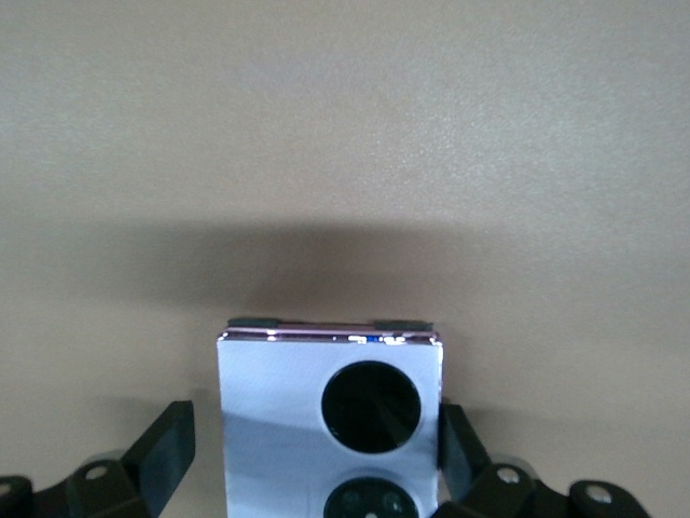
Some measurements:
distance from fingertips to the pale lilac-white flip phone at (281, 433)? (Unit: centimeters) -> 2.6 cm.
